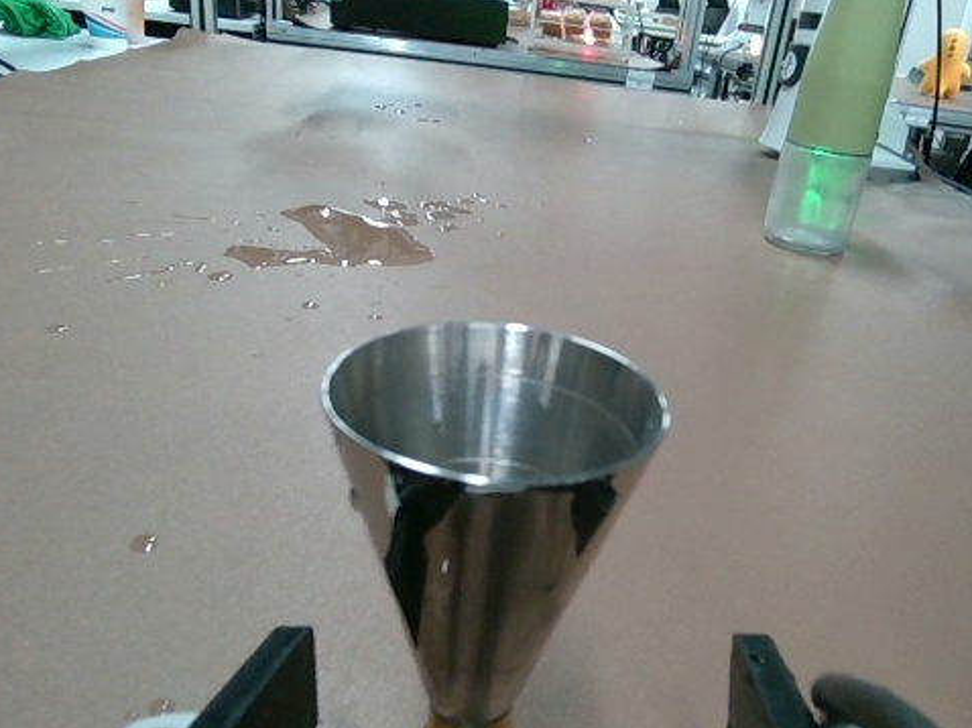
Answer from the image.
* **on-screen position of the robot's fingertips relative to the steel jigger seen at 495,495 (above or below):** below
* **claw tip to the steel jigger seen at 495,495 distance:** 3.4 inches
